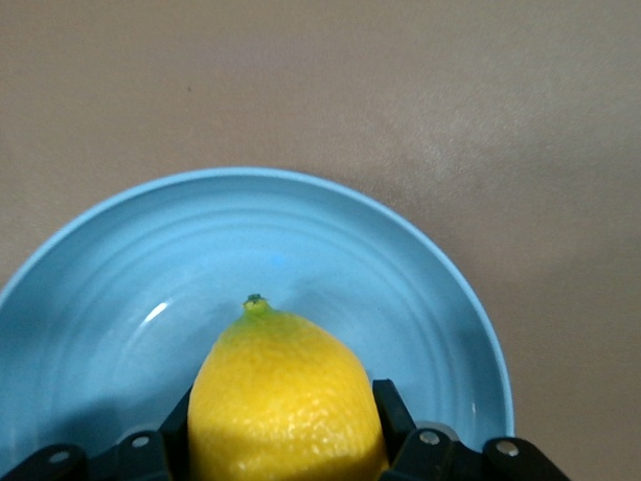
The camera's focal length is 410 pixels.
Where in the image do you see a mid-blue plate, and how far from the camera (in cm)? column 142, row 275, 14.6 centimetres
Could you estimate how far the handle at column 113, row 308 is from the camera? There isn't a handle in this view.
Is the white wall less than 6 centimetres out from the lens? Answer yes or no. I can't tell, because I don't see any white wall.
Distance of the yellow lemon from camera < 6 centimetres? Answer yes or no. no
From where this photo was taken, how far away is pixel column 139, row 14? It's roughly 15.6 centimetres from the lens.
